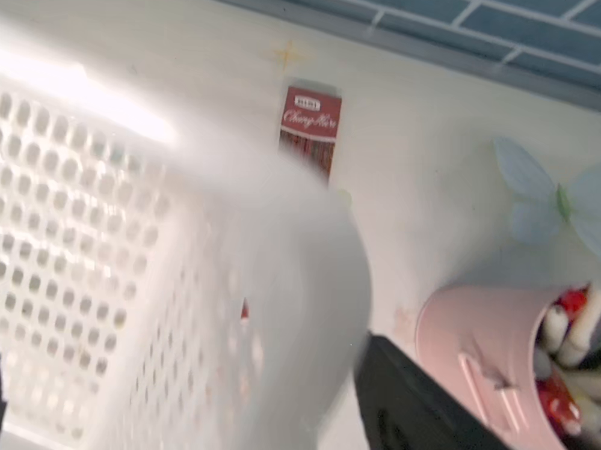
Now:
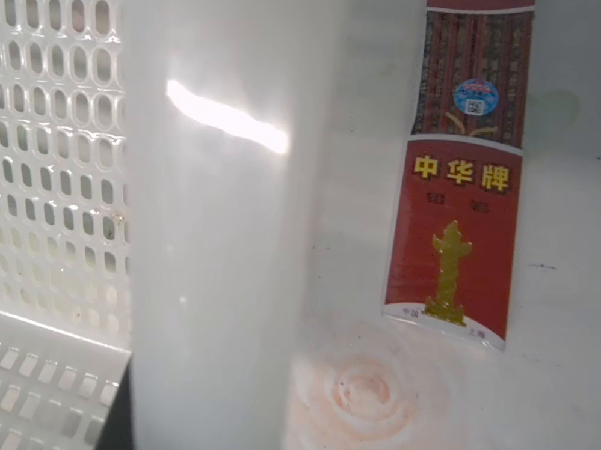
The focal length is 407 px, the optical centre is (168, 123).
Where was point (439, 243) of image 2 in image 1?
hidden
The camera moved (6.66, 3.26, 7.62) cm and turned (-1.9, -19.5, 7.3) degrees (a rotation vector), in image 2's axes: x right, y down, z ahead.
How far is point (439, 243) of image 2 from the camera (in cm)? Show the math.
Match in image 1: hidden, so can't triangulate
Depth ≈ 19.8 cm
